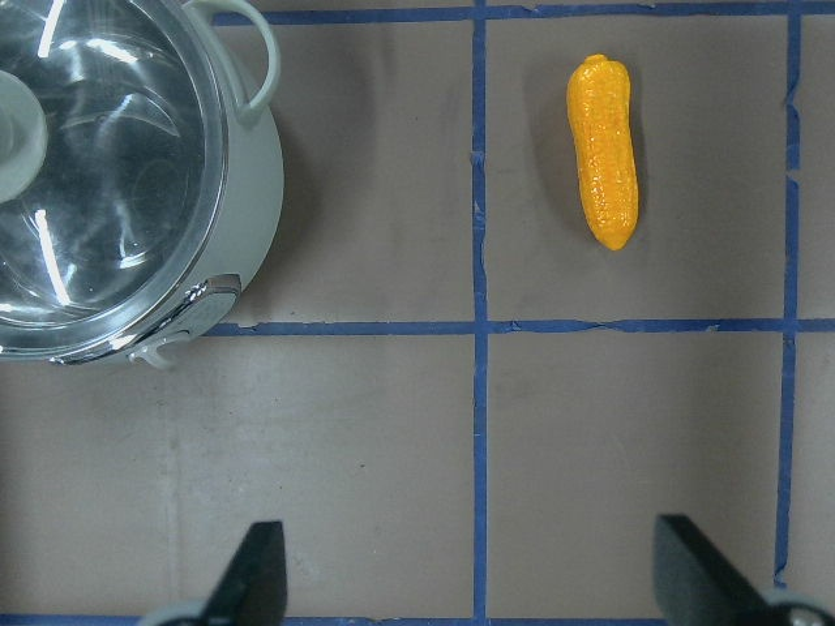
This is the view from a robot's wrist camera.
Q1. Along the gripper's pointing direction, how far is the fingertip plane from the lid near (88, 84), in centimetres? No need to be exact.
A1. 21cm

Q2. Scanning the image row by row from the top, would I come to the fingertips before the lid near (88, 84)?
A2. no

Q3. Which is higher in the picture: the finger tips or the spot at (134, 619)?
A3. the finger tips

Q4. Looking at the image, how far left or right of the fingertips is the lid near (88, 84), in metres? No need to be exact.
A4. left 0.21m

